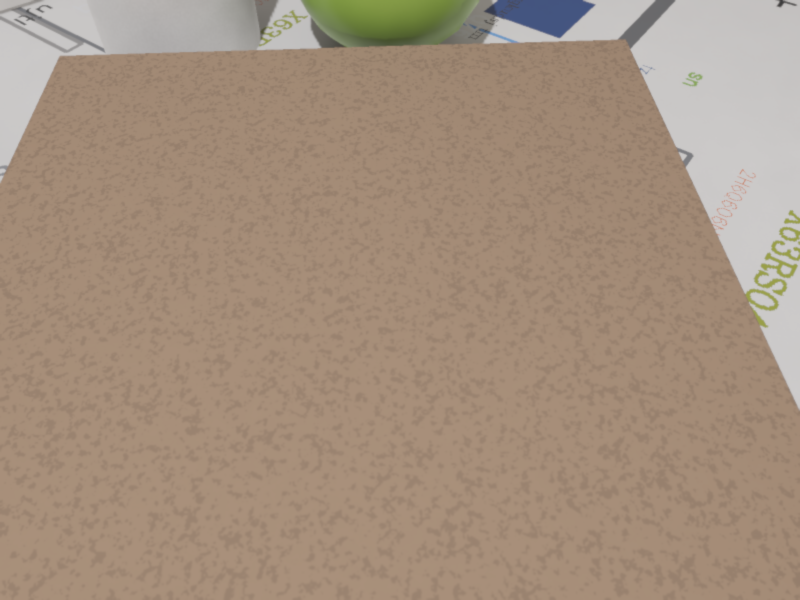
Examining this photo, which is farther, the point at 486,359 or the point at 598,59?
the point at 598,59

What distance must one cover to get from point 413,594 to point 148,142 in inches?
6.47

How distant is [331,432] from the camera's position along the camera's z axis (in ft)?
0.520

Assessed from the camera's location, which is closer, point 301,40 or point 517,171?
point 517,171

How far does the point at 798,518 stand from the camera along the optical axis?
14.6 centimetres

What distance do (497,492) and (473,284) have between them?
59 millimetres

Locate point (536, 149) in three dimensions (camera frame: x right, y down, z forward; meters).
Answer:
(0.044, -0.049, 0.222)

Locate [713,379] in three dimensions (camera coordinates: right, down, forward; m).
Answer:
(0.076, 0.019, 0.167)

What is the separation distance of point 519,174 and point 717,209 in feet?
0.266

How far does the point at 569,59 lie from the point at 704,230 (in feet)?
0.301

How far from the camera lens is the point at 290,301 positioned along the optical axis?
183mm

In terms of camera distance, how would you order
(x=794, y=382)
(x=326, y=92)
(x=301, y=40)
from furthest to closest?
(x=301, y=40) > (x=326, y=92) > (x=794, y=382)

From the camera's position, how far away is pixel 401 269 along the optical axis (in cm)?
19.0

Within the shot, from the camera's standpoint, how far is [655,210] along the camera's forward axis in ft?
0.669

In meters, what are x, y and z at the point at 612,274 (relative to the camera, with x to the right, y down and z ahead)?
(0.058, -0.007, 0.188)

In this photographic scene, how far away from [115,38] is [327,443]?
0.210 meters

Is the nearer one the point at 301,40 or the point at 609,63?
the point at 609,63

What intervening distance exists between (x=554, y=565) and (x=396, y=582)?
3.2cm

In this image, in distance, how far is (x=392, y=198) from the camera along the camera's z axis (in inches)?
8.17

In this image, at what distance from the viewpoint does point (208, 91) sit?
0.794 ft

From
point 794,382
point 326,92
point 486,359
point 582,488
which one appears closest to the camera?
point 582,488

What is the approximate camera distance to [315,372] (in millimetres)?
169

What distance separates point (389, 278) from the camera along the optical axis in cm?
18.8
